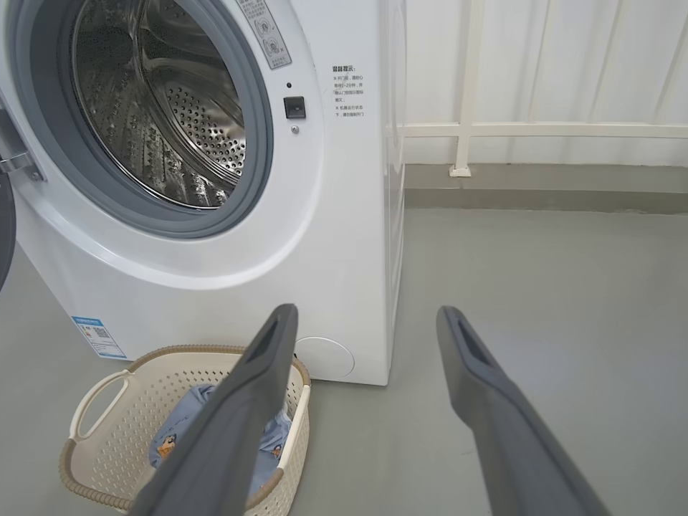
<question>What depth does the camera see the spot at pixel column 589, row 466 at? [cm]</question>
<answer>46 centimetres.</answer>
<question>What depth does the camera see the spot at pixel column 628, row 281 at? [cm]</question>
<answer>77 centimetres.</answer>
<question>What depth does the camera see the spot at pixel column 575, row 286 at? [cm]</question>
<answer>77 centimetres.</answer>
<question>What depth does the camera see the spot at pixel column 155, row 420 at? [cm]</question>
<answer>53 centimetres.</answer>
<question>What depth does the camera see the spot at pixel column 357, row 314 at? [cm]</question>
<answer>49 centimetres.</answer>
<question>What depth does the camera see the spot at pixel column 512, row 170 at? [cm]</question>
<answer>117 centimetres.</answer>
